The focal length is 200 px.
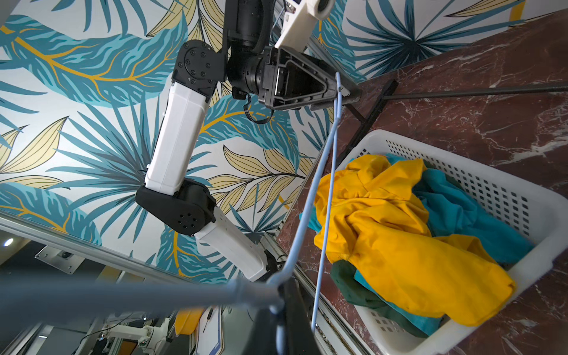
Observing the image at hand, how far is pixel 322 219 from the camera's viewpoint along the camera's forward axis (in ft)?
1.352

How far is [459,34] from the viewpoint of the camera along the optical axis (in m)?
0.529

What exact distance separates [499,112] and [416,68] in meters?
0.306

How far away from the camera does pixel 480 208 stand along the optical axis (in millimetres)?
309

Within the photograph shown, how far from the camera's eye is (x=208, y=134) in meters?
0.726

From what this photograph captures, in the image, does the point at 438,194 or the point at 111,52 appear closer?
the point at 438,194

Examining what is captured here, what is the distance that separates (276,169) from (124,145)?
53.2 centimetres

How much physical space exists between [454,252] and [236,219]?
27.51 inches

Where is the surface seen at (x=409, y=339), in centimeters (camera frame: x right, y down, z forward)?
(18.7, 21.9, 28.4)

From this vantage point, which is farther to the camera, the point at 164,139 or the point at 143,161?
the point at 143,161

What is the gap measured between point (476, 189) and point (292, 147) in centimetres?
62.7

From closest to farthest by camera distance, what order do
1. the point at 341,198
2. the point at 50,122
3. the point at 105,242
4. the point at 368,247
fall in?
the point at 368,247 < the point at 341,198 < the point at 50,122 < the point at 105,242

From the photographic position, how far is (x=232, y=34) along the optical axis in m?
0.288

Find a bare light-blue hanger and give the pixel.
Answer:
[330,207]

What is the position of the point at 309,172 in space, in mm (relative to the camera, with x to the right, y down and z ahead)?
(128, -10, 830)

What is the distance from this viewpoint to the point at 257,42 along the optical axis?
11.58 inches

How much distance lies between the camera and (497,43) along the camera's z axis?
0.455 metres

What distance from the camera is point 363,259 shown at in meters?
0.315
